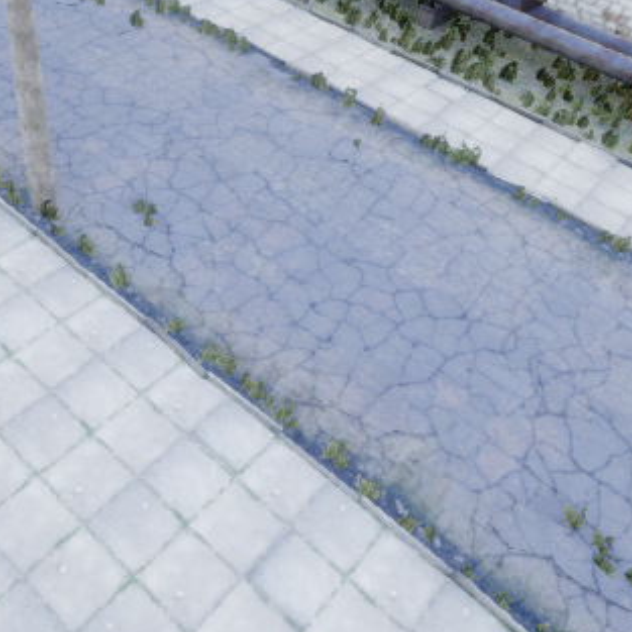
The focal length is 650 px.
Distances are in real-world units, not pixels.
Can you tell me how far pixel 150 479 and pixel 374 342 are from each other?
15.4ft

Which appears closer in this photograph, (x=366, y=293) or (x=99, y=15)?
(x=366, y=293)

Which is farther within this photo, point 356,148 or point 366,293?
point 356,148

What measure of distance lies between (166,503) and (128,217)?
6061 millimetres

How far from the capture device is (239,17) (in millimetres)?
18839

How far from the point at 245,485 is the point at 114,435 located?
2.09 meters

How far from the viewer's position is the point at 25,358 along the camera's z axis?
9.78 m

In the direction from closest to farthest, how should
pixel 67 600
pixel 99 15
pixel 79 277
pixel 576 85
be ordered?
pixel 67 600 < pixel 79 277 < pixel 99 15 < pixel 576 85

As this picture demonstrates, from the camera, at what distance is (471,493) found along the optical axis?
400 inches

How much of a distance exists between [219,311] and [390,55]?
36.5ft

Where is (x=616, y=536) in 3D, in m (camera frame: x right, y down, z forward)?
(4.23, 3.20, 10.30)

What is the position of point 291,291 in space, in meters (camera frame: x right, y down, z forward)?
(-0.53, -0.45, 12.07)

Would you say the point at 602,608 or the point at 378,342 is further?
the point at 378,342

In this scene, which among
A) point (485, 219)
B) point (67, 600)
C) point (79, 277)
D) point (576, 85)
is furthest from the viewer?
point (576, 85)

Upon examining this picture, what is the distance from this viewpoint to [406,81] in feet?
59.3

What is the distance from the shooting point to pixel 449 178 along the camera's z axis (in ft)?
50.7

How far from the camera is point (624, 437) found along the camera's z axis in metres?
11.6

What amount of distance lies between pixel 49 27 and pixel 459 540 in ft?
52.2

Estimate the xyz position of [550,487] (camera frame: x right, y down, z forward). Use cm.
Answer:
(338, 258, 1047)

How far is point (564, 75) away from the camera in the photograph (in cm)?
1961

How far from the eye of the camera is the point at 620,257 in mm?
14769

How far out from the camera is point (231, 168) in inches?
555

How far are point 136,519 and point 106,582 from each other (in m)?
0.91
